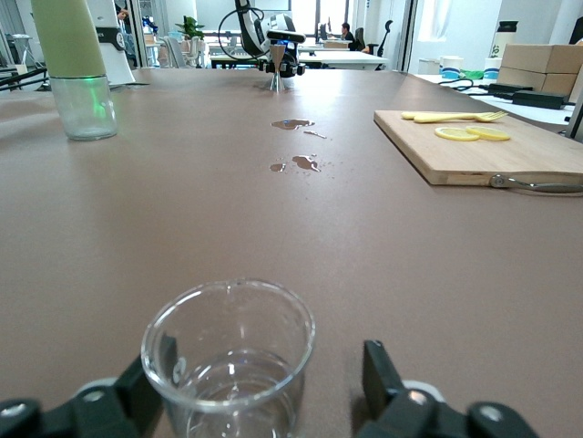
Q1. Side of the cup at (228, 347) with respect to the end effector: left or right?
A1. Left.

